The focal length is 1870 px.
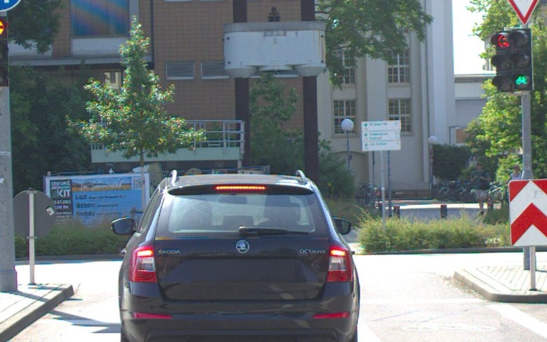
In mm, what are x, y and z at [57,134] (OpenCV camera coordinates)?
(-7789, -1318, 67482)

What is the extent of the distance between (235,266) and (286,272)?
13.8 inches

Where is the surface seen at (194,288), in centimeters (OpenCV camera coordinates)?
(-55, 80, 1282)

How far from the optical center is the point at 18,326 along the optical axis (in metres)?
16.3

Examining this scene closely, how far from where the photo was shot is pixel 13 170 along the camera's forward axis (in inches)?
2623

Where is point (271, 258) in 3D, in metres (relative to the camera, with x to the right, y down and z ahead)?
(-0.02, 0.59, 12.80)

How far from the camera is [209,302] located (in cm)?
1278

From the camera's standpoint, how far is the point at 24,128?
201 feet

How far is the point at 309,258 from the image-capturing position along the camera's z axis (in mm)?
12854

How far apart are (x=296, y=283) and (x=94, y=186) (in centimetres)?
4666

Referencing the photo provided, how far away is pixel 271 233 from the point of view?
12754 millimetres

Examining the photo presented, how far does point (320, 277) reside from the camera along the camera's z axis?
12.8 m

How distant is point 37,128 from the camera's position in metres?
62.2

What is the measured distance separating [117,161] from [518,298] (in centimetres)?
3961

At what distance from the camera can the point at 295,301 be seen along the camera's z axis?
1278 centimetres

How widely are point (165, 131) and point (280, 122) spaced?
22.9 meters
